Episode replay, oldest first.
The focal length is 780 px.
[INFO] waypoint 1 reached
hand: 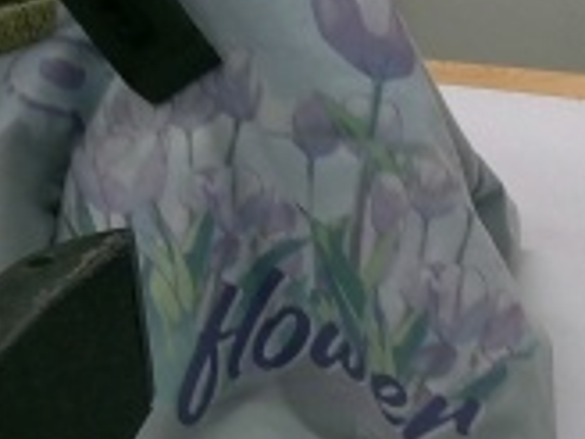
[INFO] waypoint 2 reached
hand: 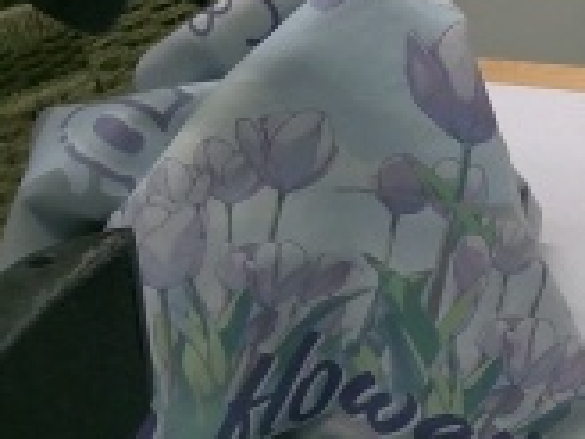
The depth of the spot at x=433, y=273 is 20.6 cm.
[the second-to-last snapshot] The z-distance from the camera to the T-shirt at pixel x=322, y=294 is 20.7 cm.
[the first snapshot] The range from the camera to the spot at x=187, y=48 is 20.3 cm.
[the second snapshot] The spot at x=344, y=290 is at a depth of 20.8 cm.
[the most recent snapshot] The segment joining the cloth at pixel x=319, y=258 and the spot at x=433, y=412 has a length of 5.2 cm.
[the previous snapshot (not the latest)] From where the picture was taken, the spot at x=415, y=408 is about 20.3 cm away.
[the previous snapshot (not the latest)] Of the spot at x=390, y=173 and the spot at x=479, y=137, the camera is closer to the spot at x=390, y=173.
